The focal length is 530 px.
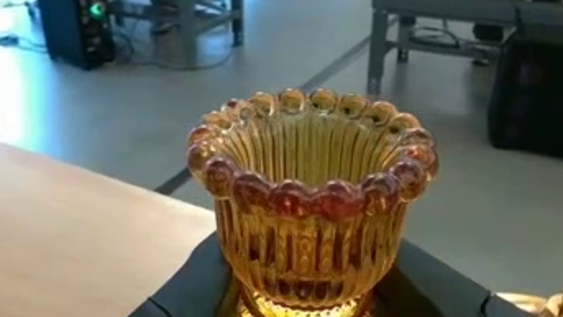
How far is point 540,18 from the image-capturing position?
219.5cm

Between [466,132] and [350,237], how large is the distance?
8.461 feet

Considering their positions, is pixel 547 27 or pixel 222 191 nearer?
pixel 222 191

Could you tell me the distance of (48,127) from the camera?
2570 millimetres

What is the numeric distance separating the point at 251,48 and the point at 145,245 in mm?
3468

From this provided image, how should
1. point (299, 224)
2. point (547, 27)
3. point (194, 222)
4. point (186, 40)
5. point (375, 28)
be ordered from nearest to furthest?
1. point (299, 224)
2. point (194, 222)
3. point (547, 27)
4. point (375, 28)
5. point (186, 40)

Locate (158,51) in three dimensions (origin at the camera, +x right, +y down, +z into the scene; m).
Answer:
(-0.777, -0.670, 3.346)

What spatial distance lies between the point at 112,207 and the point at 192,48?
3.101 metres

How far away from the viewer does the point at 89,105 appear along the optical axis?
2.802 meters

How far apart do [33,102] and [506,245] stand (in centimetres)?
240.7

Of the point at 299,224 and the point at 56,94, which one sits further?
the point at 56,94

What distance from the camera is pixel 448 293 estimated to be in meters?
0.077

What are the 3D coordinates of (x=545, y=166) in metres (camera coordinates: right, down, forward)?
(1.081, 0.034, 2.225)

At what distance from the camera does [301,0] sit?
462.9 centimetres

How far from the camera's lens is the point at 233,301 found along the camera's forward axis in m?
0.082

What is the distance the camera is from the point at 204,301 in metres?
0.073

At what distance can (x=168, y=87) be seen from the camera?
9.815 feet

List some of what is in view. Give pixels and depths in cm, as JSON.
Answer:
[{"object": "scalloped cup", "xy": [306, 306], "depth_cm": 8.4}]
